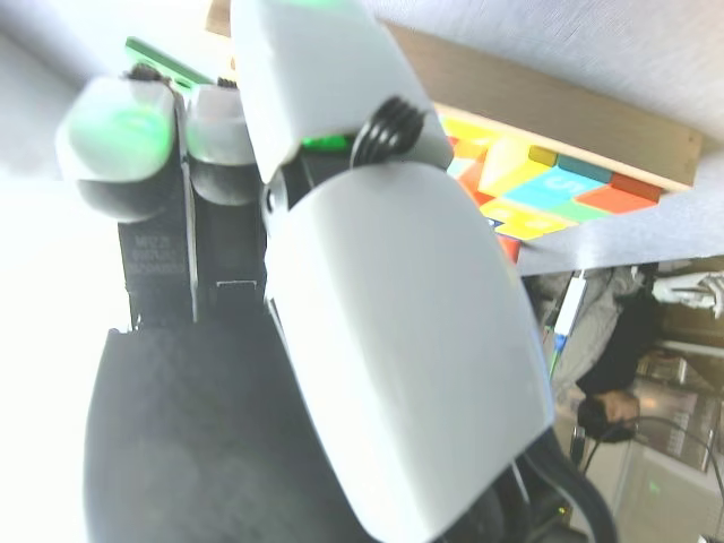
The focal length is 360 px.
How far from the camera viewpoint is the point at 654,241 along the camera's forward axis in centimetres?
33.3

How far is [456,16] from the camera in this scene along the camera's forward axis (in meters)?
0.142

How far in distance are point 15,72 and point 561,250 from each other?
0.578 metres

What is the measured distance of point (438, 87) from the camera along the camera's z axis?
0.159 metres

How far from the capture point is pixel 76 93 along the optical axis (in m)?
0.315

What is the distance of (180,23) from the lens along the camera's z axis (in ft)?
0.633

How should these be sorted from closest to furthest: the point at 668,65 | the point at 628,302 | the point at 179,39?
the point at 668,65
the point at 179,39
the point at 628,302

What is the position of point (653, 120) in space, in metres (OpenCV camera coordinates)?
(0.140, -0.083, 0.166)

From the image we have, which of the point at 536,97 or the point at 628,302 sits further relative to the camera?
the point at 628,302

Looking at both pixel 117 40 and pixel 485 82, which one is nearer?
pixel 485 82

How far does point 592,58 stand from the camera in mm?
143

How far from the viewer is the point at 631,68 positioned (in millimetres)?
142

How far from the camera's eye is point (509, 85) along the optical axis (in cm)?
16.0

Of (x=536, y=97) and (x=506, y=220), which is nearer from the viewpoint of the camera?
(x=536, y=97)

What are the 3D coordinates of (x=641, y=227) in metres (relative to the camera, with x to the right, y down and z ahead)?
(0.247, -0.057, 0.310)

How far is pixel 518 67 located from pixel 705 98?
0.082m

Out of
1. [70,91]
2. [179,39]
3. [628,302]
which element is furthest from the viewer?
[628,302]

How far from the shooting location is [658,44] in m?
0.127

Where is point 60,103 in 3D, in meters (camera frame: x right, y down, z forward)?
(-0.275, -0.169, 0.304)

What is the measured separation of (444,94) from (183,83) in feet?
0.619

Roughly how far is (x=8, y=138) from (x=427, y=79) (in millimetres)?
347

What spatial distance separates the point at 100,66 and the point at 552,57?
319 millimetres

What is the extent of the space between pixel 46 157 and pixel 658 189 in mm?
462
